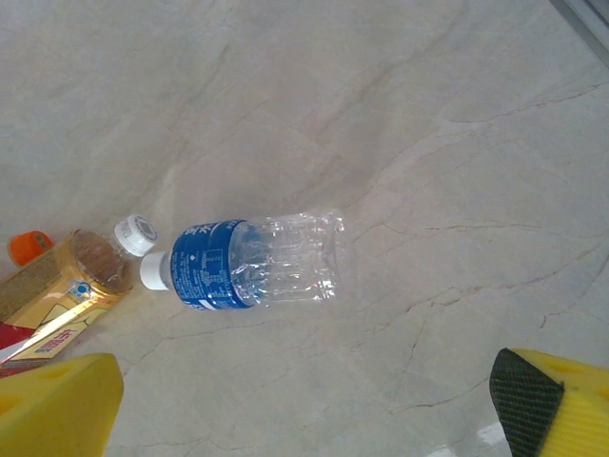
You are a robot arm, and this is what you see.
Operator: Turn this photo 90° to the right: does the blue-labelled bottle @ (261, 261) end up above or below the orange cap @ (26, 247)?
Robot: Below.
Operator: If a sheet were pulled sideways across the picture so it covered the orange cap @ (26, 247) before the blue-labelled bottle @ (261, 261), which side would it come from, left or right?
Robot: Left.
